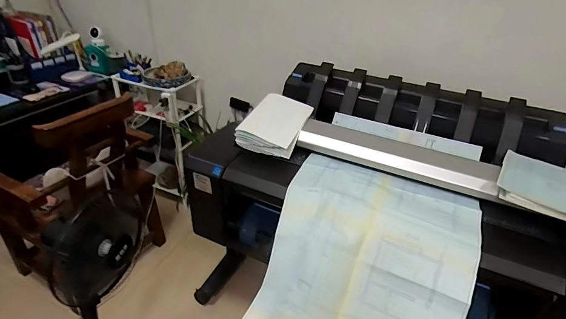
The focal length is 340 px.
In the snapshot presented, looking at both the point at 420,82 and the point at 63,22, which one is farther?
the point at 63,22

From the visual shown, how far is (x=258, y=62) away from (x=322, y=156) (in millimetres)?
1048

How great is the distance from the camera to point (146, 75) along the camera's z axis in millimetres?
1967

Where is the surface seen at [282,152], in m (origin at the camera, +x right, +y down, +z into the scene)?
(-0.001, -0.026, 1.275)

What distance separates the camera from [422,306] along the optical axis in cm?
92.1

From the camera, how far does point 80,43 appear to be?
2.031 meters

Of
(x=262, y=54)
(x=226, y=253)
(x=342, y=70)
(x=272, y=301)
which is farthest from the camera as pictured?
(x=262, y=54)

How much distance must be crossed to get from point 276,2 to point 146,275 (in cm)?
173.7

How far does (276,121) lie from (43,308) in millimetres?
1611

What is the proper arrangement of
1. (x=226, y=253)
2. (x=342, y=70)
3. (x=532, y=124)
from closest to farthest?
(x=532, y=124) → (x=342, y=70) → (x=226, y=253)

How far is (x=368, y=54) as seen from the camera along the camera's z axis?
1.617 meters

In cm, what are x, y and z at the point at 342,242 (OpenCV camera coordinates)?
(17.5, 24.4, 99.8)

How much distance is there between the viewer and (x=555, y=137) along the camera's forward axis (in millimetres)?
1302

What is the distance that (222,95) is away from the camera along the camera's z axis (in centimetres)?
210.3

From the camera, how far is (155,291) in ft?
6.077

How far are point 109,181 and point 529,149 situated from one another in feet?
5.726

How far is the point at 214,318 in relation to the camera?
1.780 metres

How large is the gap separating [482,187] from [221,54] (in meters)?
1.641

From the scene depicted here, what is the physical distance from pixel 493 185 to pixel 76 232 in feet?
4.200

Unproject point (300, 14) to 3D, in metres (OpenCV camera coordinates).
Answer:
(0.103, -0.865, 2.031)

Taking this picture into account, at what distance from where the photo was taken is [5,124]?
5.807 feet

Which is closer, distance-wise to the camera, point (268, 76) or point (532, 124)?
point (532, 124)

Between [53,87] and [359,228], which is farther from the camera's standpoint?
[53,87]
